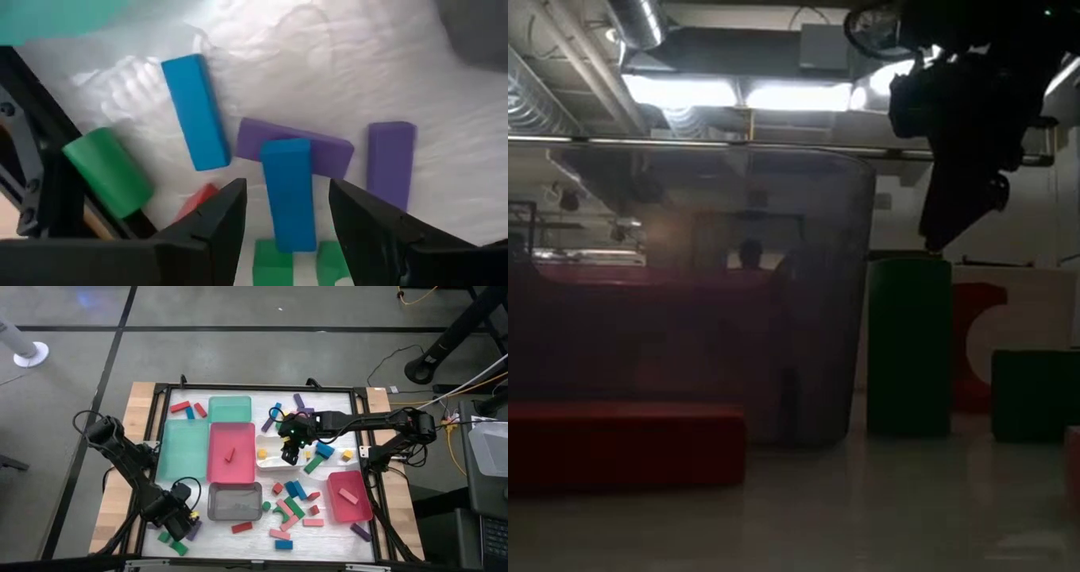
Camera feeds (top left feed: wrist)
| the green cylinder @ 107,172 span (millimetres) | 62 |
| 3D dist the blue bar @ 287,193 to the green cylinder @ 107,172 (millimetres) | 123 |
| the green cylinder @ 107,172 depth (from camera) (millimetres) | 175 |
